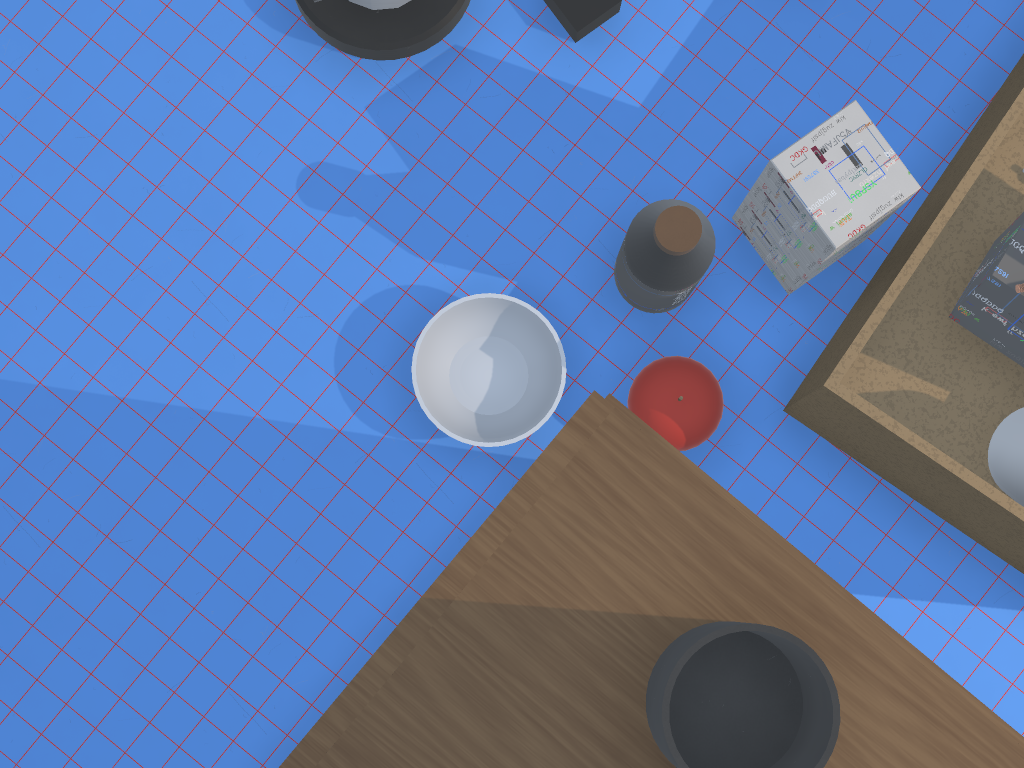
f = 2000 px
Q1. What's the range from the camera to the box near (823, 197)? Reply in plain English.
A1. I'd say 125 cm.

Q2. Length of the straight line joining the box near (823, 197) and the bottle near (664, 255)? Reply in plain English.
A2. roughly 11 cm

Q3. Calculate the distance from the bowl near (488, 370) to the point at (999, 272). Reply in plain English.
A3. About 36 cm.

